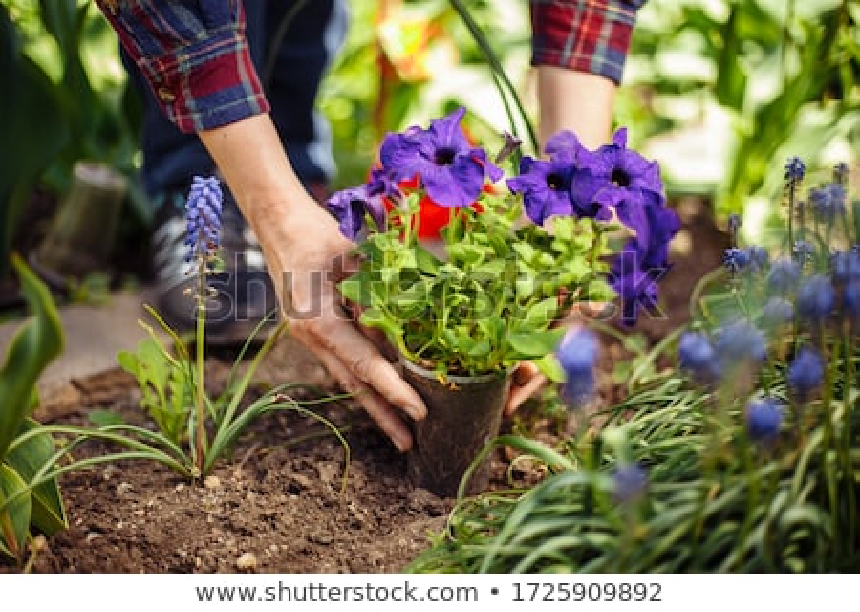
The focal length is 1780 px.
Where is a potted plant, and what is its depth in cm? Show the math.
Pixel: (492, 268)
Opposite edges: (404, 371), (618, 131)
Span in pixels = √((618 - 404)² + (371 - 131)²) = 322 px
Real span ≈ 22.3 cm
Depth = focal length · real span / span in pixels = 1780 · 22.3 / 322 = 123.3 cm
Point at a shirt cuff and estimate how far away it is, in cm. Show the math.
Pixel: (207, 85)
Opposite edges: (150, 83), (262, 88)
Span in pixels = √((262 - 150)² + (88 - 83)²) = 112 px
Real span ≈ 8.2 cm
Depth = focal length · real span / span in pixels = 1780 · 8.2 / 112 = 130.3 cm
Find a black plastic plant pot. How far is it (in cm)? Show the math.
Pixel: (453, 429)
Opposite edges: (440, 496), (465, 377)
Span in pixels = √((465 - 440)² + (496 - 377)²) = 122 px
Real span ≈ 8.7 cm
Depth = focal length · real span / span in pixels = 1780 · 8.7 / 122 = 126.9 cm
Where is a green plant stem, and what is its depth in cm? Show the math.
Pixel: (201, 370)
Opposite edges: (199, 475), (201, 259)
Span in pixels = √((201 - 199)² + (475 - 259)²) = 216 px
Real span ≈ 15.4 cm
Depth = focal length · real span / span in pixels = 1780 · 15.4 / 216 = 126.9 cm
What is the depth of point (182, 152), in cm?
166.1
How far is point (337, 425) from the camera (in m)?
1.413
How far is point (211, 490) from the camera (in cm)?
129.2
